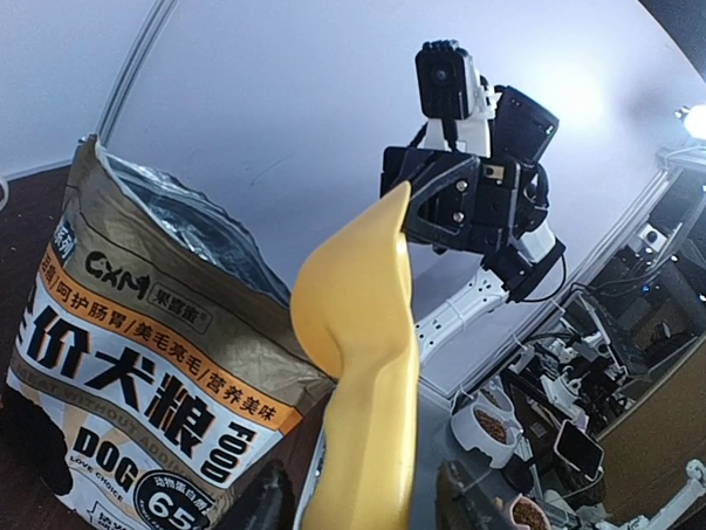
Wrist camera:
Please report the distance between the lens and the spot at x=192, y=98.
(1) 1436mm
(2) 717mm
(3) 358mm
2

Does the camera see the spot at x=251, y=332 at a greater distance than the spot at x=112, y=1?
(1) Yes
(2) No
2

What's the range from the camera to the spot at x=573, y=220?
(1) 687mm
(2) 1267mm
1

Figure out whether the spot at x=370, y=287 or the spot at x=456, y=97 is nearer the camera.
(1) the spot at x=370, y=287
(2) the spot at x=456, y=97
1

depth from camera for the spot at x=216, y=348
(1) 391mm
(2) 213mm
2

